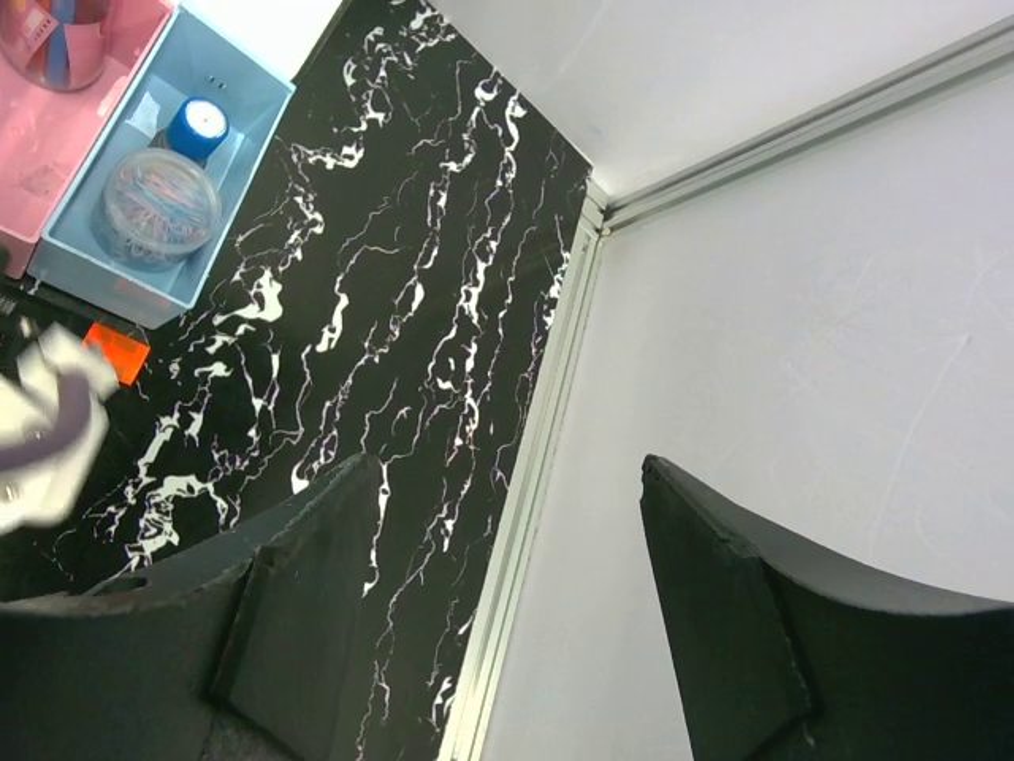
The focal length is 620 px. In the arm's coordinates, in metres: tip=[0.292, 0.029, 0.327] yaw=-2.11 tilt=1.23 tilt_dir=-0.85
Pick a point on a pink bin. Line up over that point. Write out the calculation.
Pink bin: at (51, 130)
Spot straight below the gripper: (176, 512)
Offset right in the picture ≈ -0.096 m
Offset up in the picture ≈ 0.220 m
Picture right, in the arm's axes = (cos(yaw), sin(yaw)) = (cos(-2.11), sin(-2.11)) = (-0.513, -0.858)
Picture up, in the arm's axes = (-sin(yaw), cos(yaw)) = (0.858, -0.513)
Move = offset right × picture right + offset up × picture up = -0.096 × (-0.513, -0.858) + 0.220 × (0.858, -0.513) = (0.238, -0.030) m
Target = tip + move = (0.292, 0.029) + (0.238, -0.030) = (0.530, -0.001) m
Distance to move = √(0.238² + (-0.030)²) = 0.240 m
Lined up before moving (within 0.02 m)? 0.240 ≥ 0.02, so no
